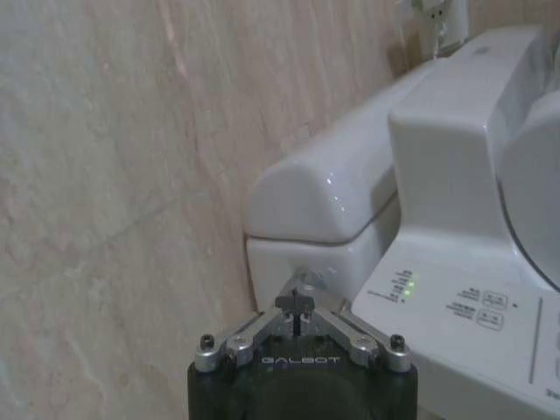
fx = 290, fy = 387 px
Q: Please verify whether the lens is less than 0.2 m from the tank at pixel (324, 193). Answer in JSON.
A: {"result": false}
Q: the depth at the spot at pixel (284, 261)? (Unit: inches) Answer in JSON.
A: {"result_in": 13.7}
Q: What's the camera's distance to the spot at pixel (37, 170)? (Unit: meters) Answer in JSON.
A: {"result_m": 0.279}
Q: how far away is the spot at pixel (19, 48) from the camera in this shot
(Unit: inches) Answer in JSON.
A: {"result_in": 11.1}
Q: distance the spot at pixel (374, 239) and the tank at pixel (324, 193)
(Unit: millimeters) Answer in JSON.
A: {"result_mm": 67}
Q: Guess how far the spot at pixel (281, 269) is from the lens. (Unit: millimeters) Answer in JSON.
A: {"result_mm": 355}
